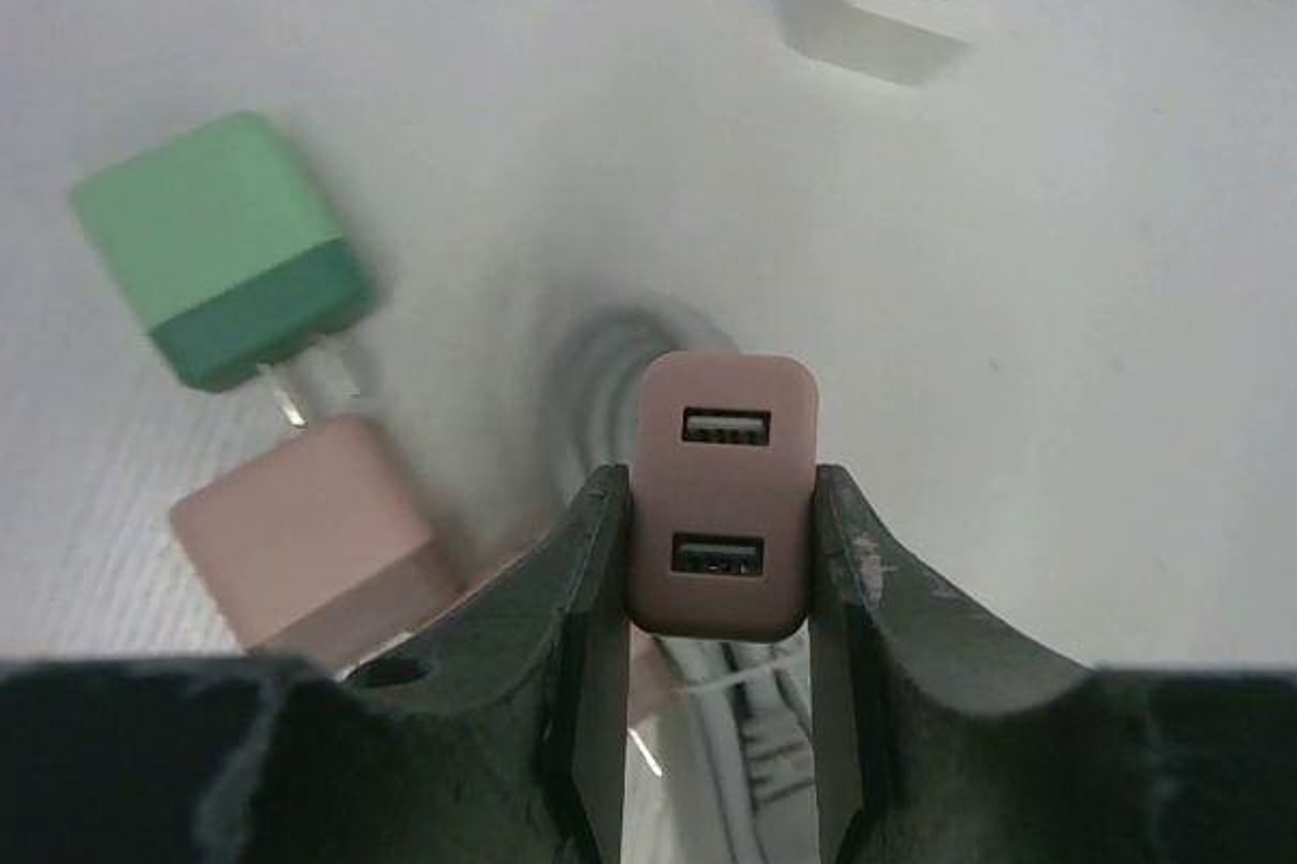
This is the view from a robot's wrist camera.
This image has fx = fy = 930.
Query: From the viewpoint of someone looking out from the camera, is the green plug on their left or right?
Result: Left.
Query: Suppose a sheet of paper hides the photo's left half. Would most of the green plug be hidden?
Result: Yes.
